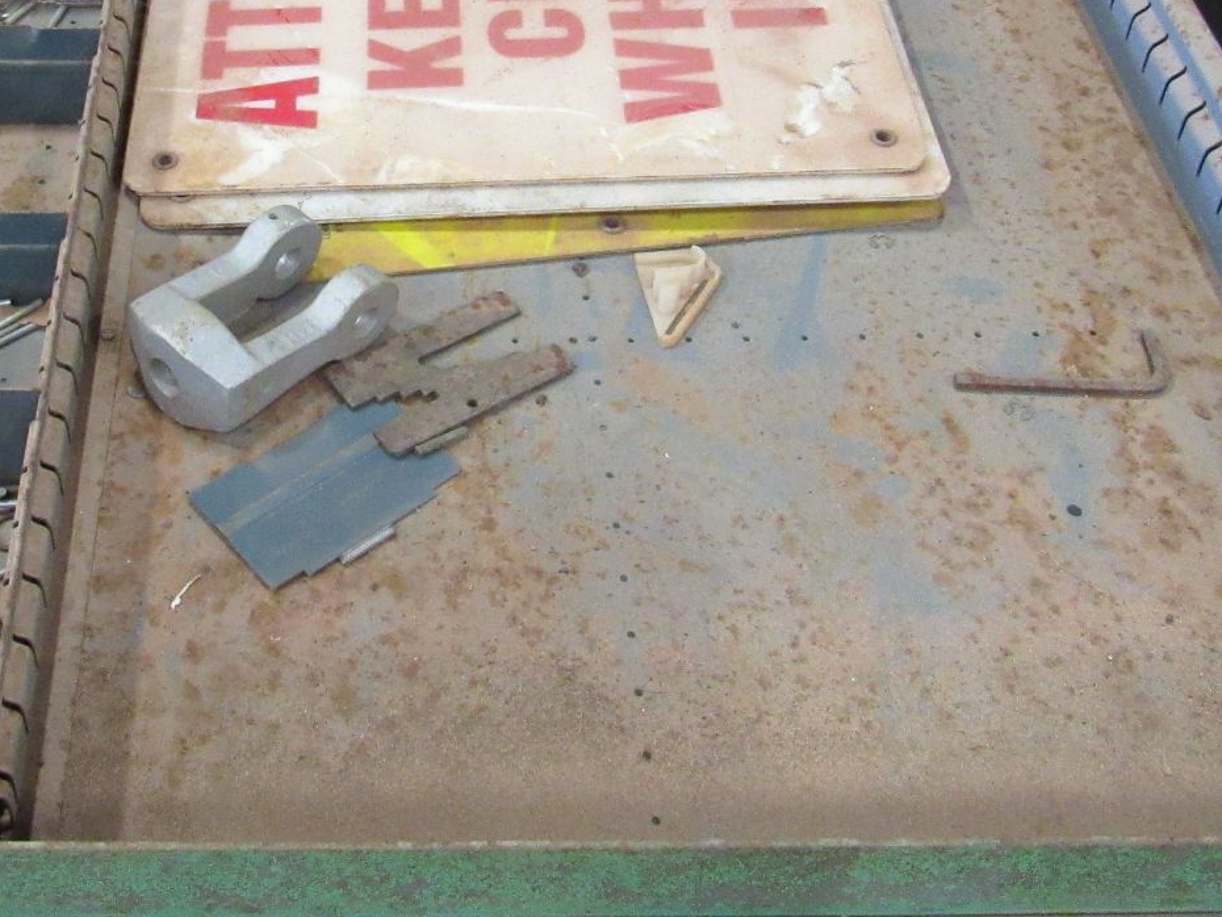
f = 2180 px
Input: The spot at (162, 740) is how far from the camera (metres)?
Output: Around 0.632 metres
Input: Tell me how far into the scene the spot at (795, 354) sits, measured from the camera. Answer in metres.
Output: Around 0.733 metres
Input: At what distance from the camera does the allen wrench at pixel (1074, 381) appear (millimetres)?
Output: Around 717 millimetres
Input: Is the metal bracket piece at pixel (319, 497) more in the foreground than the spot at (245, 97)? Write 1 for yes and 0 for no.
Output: 1
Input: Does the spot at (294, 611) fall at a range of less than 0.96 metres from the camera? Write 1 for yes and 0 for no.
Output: 1
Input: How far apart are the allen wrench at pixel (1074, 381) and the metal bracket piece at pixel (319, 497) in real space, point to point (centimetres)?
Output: Around 25.1 centimetres
